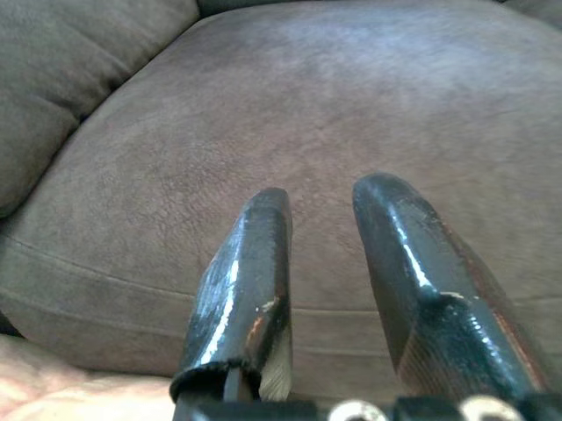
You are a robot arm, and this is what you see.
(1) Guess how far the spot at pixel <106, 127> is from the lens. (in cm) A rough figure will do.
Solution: 30 cm
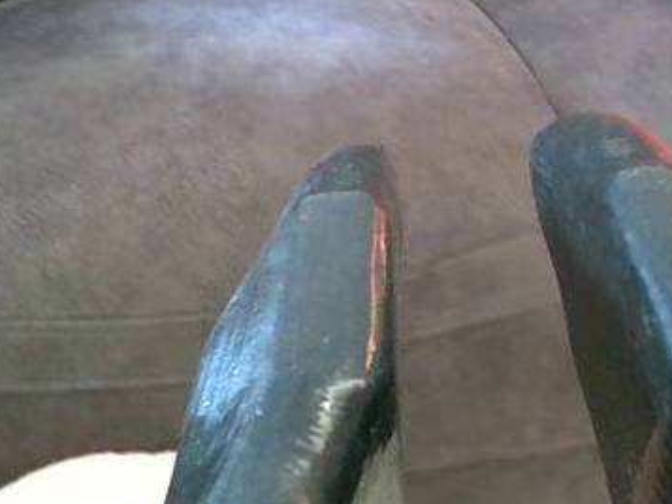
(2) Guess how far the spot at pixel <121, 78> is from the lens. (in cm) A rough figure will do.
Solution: 51 cm
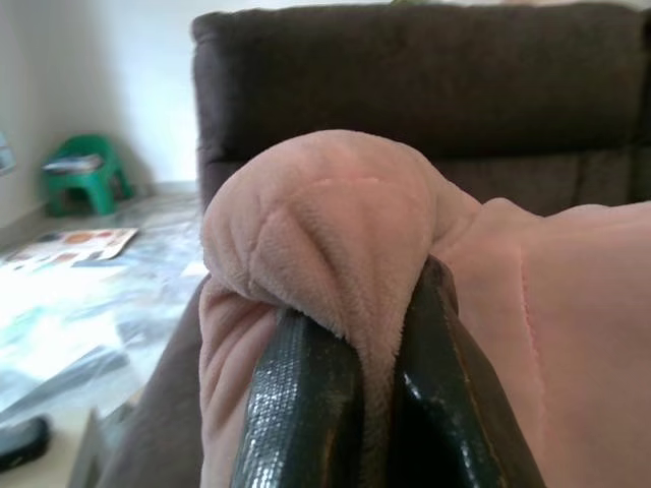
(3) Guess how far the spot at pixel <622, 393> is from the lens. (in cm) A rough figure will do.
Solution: 9 cm
